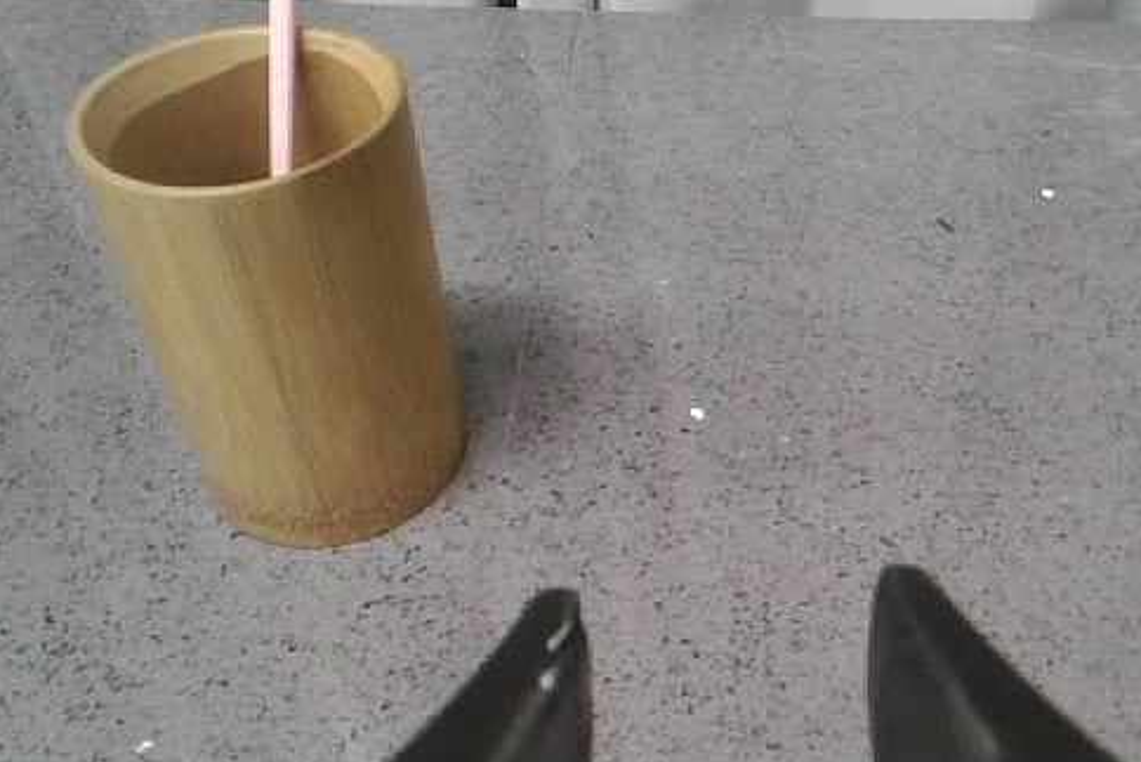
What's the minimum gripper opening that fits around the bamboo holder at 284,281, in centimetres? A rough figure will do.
8 centimetres
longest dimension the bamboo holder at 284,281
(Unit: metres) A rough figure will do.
0.15 metres
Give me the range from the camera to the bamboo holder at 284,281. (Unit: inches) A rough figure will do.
11 inches
